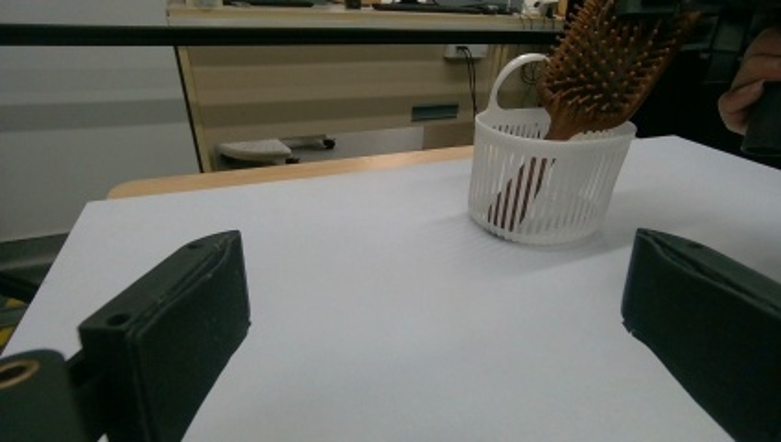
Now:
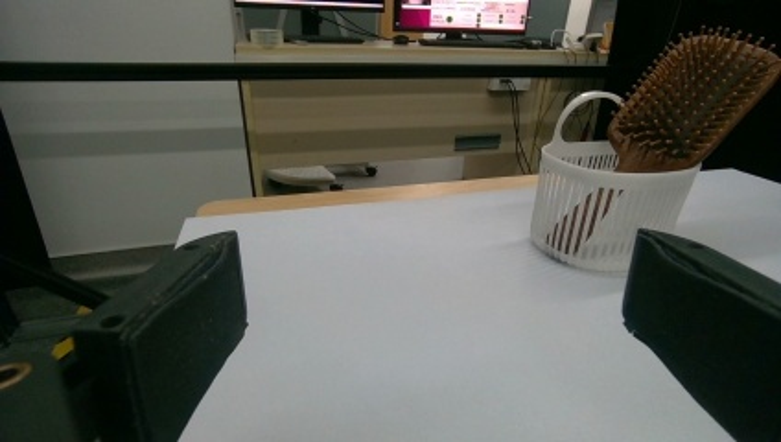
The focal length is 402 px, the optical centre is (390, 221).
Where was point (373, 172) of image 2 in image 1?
[331, 144]
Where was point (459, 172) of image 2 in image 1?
[419, 142]
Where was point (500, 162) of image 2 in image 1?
[460, 132]
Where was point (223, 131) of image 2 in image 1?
[162, 103]
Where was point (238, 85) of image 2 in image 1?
[175, 53]
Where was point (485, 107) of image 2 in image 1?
[442, 76]
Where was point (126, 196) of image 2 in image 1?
[55, 176]
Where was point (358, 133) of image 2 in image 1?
[310, 104]
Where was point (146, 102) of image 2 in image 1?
[68, 71]
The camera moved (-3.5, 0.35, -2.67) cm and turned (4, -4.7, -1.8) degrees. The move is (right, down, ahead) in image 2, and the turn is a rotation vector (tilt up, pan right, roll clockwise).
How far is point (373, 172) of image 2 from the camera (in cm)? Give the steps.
In image 1: (331, 144)
Lens distortion: small
Without the rotation = (331, 144) rotated by (-4, 4.7, 1.8) degrees = (367, 172)
Shift in x = 367 - 373 = -6 px, too small to triangulate
Depth ≈ 227.3 cm
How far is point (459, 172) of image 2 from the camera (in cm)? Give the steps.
In image 1: (419, 142)
Lens distortion: small
Without the rotation = (419, 142) rotated by (-4, 4.7, 1.8) degrees = (454, 172)
Shift in x = 454 - 459 = -5 px, too small to triangulate
Depth ≈ 236.7 cm
